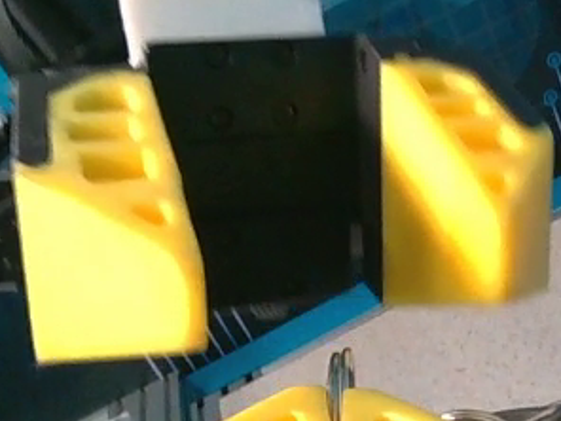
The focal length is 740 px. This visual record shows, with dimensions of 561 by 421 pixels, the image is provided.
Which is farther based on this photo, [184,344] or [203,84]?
[203,84]

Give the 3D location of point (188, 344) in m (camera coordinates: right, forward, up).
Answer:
(-0.013, 0.106, -0.018)

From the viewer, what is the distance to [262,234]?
0.616 ft

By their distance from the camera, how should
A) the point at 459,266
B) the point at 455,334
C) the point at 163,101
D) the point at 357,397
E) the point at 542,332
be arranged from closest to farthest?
the point at 357,397 < the point at 459,266 < the point at 163,101 < the point at 542,332 < the point at 455,334

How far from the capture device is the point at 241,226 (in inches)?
7.34

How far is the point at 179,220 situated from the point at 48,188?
0.068 ft

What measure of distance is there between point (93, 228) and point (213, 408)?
2.387 feet

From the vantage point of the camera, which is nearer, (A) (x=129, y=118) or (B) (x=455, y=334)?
(A) (x=129, y=118)

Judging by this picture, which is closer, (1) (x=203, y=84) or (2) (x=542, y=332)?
(1) (x=203, y=84)

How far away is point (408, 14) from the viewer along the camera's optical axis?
75.3cm

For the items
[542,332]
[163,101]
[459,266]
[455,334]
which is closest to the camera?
[459,266]

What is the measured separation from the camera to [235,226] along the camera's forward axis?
0.610 feet

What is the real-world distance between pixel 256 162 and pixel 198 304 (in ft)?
0.268

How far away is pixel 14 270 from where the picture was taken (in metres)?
0.298

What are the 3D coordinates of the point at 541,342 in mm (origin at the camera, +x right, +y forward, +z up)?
(230, 650, -116)

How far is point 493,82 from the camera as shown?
0.160 meters

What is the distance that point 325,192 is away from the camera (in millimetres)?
189

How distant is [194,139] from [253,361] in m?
0.686

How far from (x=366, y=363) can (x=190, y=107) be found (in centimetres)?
59.5

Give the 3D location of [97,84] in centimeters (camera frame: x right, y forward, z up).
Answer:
(-3.6, 14.9, 2.5)

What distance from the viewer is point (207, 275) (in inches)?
7.31

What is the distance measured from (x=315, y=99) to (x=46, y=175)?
0.263 ft

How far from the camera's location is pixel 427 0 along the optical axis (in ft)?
2.462
